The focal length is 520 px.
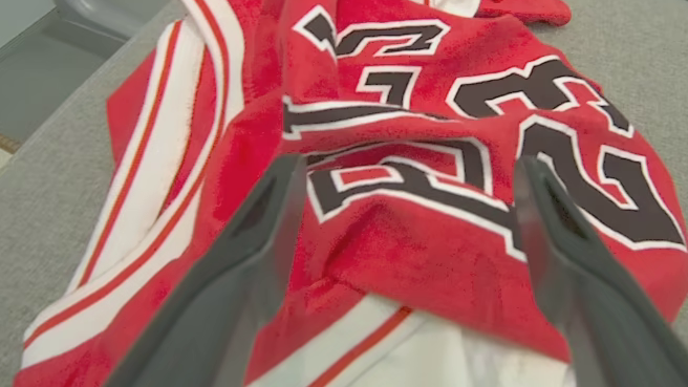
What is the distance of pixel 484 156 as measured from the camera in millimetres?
141

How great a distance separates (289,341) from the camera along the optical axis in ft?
0.434

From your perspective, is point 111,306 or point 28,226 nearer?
point 111,306

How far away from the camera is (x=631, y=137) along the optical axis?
0.620 ft

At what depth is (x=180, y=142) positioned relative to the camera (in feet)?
0.610

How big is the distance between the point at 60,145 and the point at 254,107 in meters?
0.135

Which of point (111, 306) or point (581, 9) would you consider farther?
point (581, 9)

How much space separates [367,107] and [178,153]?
7.9cm

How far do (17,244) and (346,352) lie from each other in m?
0.158

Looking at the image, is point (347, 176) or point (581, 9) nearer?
point (347, 176)

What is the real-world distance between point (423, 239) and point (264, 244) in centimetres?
5.2

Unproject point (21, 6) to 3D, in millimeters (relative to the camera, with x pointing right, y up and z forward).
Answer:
(-426, 248, 686)

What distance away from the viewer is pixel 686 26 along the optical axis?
31.8cm

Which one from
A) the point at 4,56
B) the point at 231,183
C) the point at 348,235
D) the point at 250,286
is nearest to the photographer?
the point at 250,286

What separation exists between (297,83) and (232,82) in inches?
2.02

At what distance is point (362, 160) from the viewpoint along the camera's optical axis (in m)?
0.146

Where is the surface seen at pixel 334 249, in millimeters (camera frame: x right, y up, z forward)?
(-2, -13, 128)

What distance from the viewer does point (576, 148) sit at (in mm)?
174

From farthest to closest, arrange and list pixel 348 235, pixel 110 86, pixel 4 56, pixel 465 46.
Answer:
pixel 4 56
pixel 110 86
pixel 465 46
pixel 348 235

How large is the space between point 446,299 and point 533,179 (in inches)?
1.83

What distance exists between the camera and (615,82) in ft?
0.888

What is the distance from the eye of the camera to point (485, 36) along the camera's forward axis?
189 millimetres

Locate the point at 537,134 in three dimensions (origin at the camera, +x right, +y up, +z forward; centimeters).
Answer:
(6.2, 1.9, 15.7)
